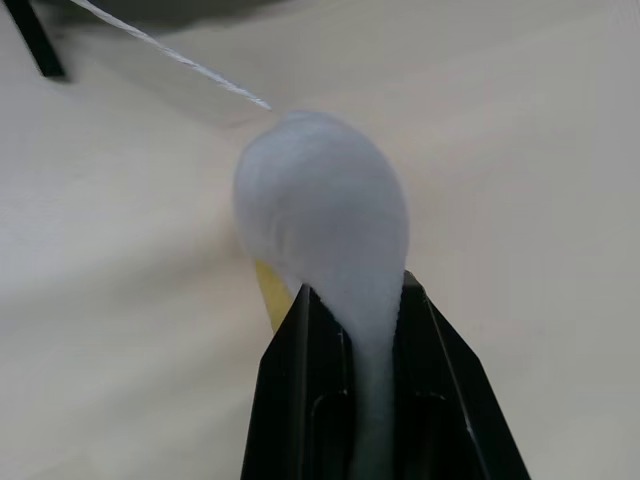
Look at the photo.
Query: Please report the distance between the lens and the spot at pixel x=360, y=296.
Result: 6.9 cm
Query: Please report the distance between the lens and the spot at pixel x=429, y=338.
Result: 6.5 cm
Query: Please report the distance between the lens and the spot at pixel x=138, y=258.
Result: 11.6 cm
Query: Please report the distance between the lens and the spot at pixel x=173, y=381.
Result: 11.5 cm
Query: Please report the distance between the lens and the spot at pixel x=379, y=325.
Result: 6.7 cm
